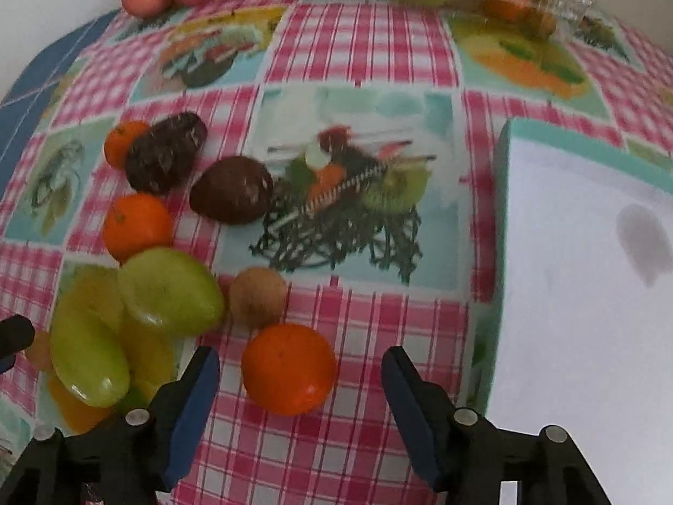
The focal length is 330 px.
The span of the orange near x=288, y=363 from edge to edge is 35 millimeters.
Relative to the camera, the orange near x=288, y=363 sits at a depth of 113 millimeters.
